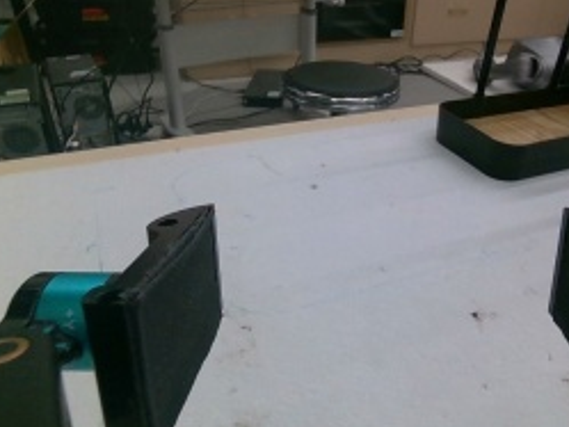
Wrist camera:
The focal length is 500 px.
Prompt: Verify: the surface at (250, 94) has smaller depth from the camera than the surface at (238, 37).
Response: No.

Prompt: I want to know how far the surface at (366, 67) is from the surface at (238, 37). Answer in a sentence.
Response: I get 0.72 meters.

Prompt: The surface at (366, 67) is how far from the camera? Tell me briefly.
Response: Close to 1.40 meters.

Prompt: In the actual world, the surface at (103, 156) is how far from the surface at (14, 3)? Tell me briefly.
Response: 2.48 meters

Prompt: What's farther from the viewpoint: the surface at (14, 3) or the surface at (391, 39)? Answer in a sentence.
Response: The surface at (391, 39) lies farther out.

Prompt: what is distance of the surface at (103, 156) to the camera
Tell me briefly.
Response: Estimated at 0.42 meters.

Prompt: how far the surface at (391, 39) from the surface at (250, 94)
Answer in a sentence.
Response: The distance is about 1.09 meters.

